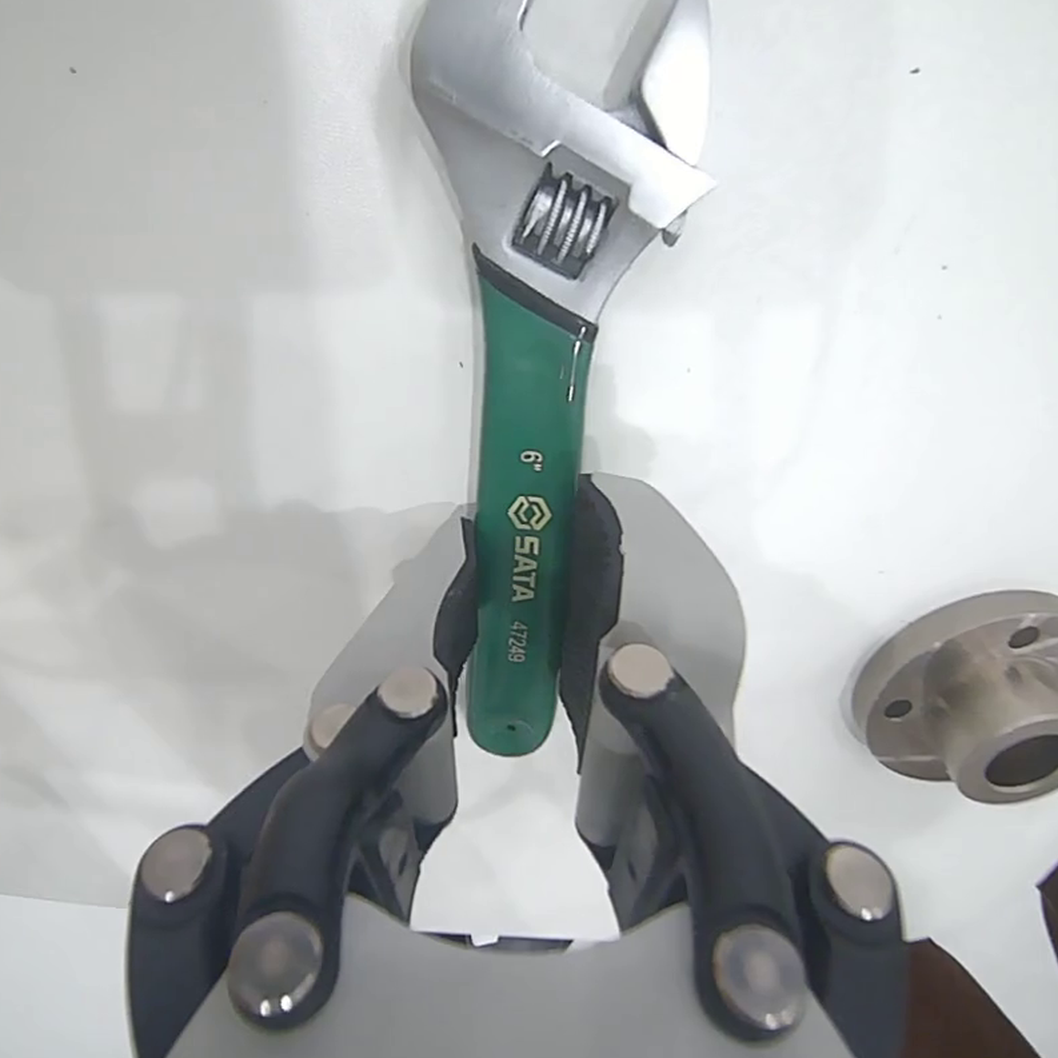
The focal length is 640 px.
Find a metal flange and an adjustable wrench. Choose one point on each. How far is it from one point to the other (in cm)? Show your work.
Metal flange: at (990, 721), depth ≈ 12.5 cm
Adjustable wrench: at (545, 291), depth ≈ 9.0 cm
Gap in the image plane ≈ 11.8 cm
Depth gap = 12.5 − 9.0 = 3.5 cm
Total distance = √(gap in the image plane² + depth gap²) = √(11.8² + 3.5²) = 12.3 cm
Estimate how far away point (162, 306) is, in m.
0.105
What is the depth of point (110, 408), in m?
0.115
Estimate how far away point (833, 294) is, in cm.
10.1
